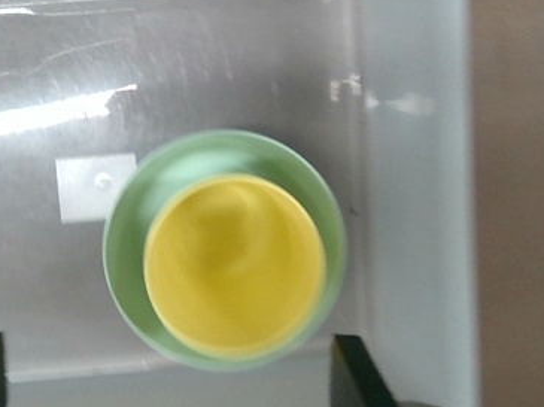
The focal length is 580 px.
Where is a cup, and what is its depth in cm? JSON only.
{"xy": [233, 264], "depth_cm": 31.2}
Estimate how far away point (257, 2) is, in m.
0.324
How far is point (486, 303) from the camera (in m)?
0.346
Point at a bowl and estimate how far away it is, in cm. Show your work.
Location: (124, 243)
Opposite edges: (119, 194), (331, 306)
Apparent span = √((331 - 119)² + (306 - 194)²) = 240 px
Physical span ≈ 11.3 cm
Depth = focal length · physical span / apparent span = 580 · 11.3 / 240 = 27.3 cm
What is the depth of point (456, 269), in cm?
24.4
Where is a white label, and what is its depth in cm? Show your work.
Location: (93, 187)
Opposite edges: (95, 155), (100, 221)
Apparent span = √((100 - 95)² + (221 - 155)²) = 66 px
Physical span ≈ 3.8 cm
Depth = focal length · physical span / apparent span = 580 · 3.8 / 66 = 33.4 cm
